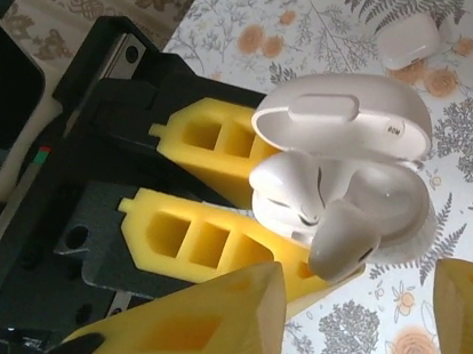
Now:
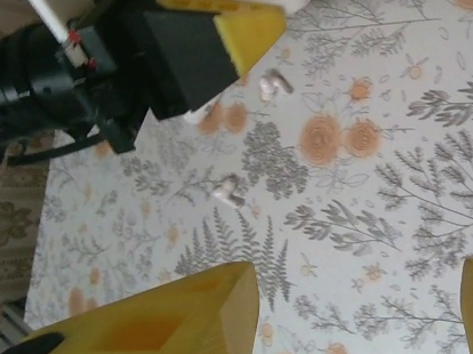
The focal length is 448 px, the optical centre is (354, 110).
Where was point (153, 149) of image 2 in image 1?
[319, 70]
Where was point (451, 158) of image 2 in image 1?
out of view
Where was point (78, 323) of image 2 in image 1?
on the gripper
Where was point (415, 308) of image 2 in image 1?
out of view
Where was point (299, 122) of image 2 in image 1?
out of view
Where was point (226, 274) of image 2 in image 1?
on the gripper
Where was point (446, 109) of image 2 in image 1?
out of view
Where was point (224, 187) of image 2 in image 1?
hidden
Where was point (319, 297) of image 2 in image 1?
out of view
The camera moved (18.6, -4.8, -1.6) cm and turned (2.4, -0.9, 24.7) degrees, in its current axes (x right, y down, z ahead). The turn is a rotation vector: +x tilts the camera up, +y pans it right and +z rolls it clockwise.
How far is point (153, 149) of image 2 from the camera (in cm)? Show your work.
Same point in image 1: (319, 70)
Lens distortion: small
Corrected for the turn = (319, 70) rotated by (-2.4, 0.9, -24.7) degrees = (316, 105)
Shift in x = 316 - 153 = 163 px
Pixels from centre = 316 - 354 = -38 px
Depth = (focal length · move right - pixels from centre · move ahead) / shift = (448 · 18.6 - (-38) · (-1.6)) / 163 = (8332.8 - 60.8) / 163 = 8272 / 163 = 50.7 cm
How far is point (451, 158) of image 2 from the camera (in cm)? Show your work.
Same point in image 1: out of view, so can't triangulate
Depth ≈ 29.8 cm
